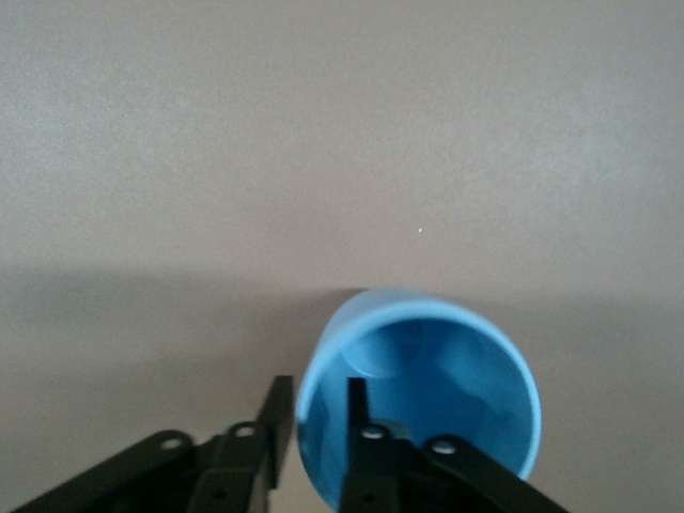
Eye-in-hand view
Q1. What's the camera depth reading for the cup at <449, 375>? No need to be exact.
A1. 20 centimeters.

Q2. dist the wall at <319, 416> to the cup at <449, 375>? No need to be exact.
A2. 8 centimeters.

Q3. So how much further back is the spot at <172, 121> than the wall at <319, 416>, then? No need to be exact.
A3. 6 centimeters.

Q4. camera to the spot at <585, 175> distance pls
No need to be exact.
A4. 22 centimeters.

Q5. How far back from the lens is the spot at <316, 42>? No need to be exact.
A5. 21 centimeters.

